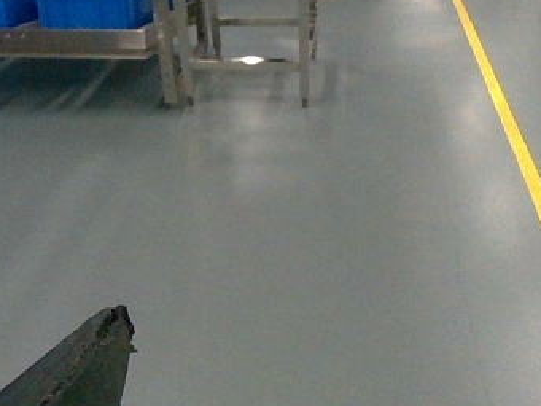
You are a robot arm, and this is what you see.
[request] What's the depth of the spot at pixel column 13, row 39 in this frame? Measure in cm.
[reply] About 235.7 cm
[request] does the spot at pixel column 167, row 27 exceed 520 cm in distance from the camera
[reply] No
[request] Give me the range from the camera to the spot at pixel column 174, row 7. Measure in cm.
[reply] About 240.1 cm
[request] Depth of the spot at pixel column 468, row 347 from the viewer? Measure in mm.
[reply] About 1429 mm
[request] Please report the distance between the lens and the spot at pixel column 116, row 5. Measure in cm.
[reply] About 227.2 cm
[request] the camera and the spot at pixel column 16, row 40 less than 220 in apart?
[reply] Yes
